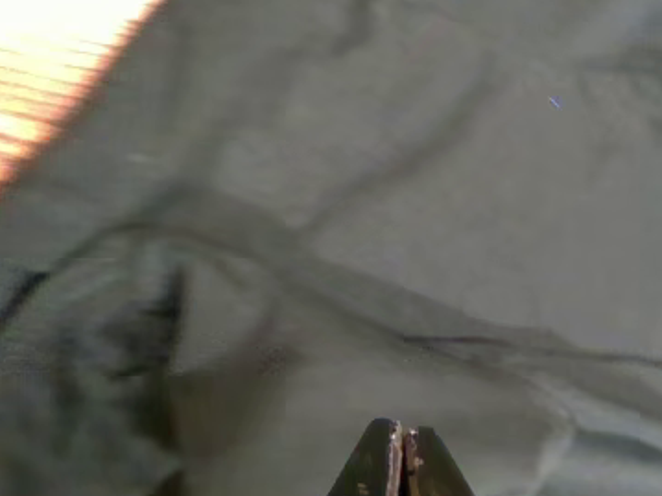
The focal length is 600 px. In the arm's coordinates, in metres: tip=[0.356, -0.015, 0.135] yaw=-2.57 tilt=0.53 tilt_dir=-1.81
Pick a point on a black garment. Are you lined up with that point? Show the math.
Black garment: at (393, 201)
Where the gripper would land: (252, 289)
Gap right in the picture ≈ 0.058 m
Gap up in the picture ≈ 0.033 m
Picture right, in the arm's axes = (cos(yaw), sin(yaw)) = (cos(-2.57), sin(-2.57)) = (-0.841, -0.541)
Picture up, in the arm's axes = (-sin(yaw), cos(yaw)) = (0.541, -0.841)
Move = gap right · picture right + gap up · picture up = 0.058 · (-0.841, -0.541) + 0.033 · (0.541, -0.841) = (-0.031, -0.059) m
Target = tip + move = (0.356, -0.015) + (-0.031, -0.059) = (0.325, -0.074) m
Length of the move = √((-0.031)² + (-0.059)²) = 0.067 m
Lined up (within 0.02 m)? 0.067 ≥ 0.02, so no
